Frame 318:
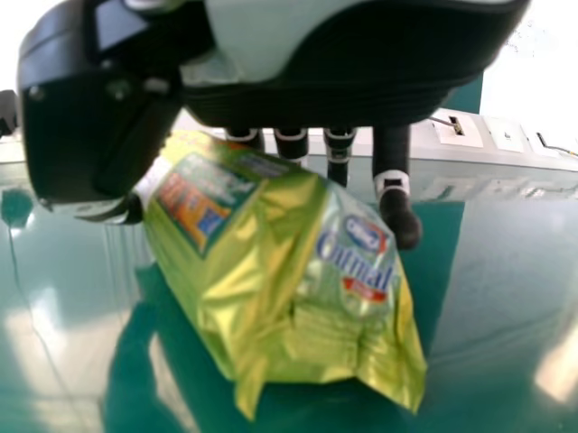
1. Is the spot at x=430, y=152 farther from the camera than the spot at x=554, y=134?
No
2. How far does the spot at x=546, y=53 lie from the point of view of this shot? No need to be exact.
758 mm
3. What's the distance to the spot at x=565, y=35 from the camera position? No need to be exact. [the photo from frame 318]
753 mm
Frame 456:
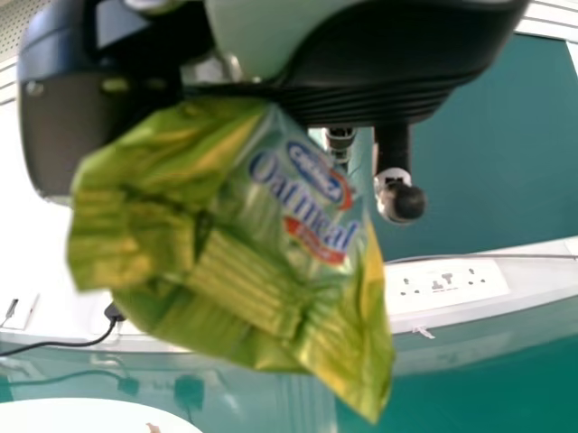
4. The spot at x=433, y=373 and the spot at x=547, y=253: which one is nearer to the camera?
The spot at x=433, y=373
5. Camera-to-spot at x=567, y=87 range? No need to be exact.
624 mm
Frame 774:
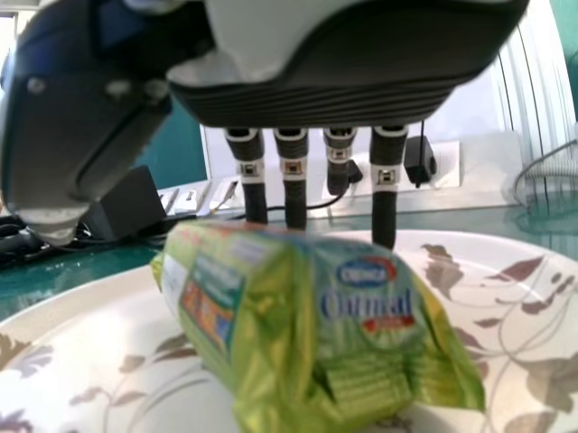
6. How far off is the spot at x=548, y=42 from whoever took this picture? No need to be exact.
417 mm
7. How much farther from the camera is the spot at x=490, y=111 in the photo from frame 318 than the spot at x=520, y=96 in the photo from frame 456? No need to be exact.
127 mm
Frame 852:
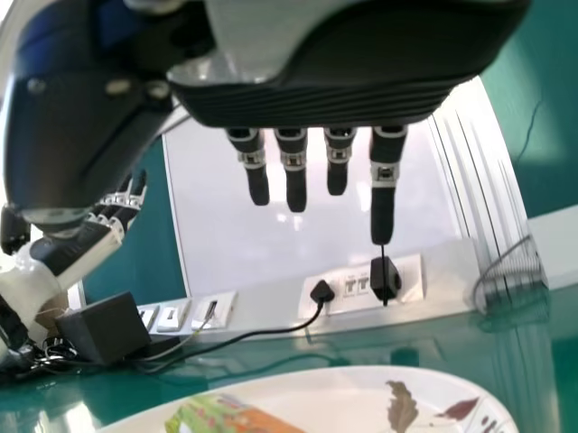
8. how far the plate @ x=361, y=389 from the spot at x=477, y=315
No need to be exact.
248 mm
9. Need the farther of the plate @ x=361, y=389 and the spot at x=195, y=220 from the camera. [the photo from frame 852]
The spot at x=195, y=220
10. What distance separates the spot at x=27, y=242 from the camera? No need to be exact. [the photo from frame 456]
653 mm
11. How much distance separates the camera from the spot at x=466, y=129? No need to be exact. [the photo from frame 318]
646 mm
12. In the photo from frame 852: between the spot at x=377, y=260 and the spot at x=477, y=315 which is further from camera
The spot at x=377, y=260
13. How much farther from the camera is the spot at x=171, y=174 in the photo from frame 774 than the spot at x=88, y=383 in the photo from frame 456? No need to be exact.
618 mm
